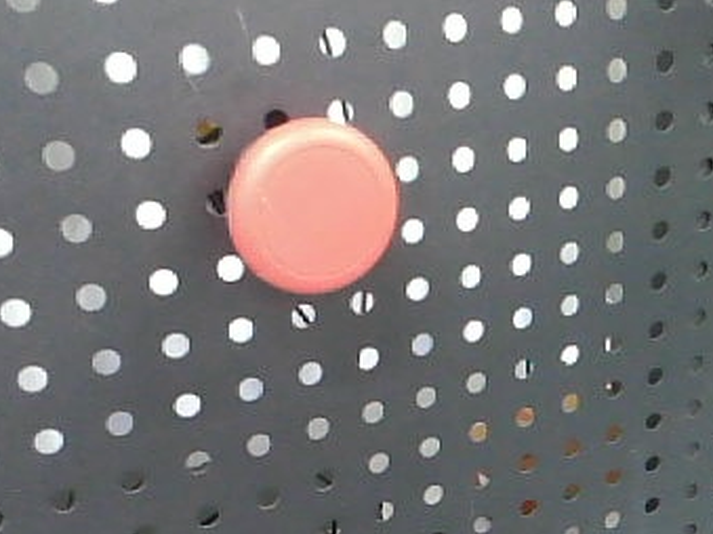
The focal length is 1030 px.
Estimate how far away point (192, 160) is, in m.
0.233
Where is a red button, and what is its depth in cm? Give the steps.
Position in the image: (316, 204)
Edge pixels: (272, 285), (351, 127)
Apparent span = √((351 - 272)² + (285 - 127)²) = 177 px
Real span ≈ 3.8 cm
Depth = focal length × real span / apparent span = 1030 × 3.8 / 177 = 22.1 cm
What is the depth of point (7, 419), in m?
0.234
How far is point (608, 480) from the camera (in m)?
0.326
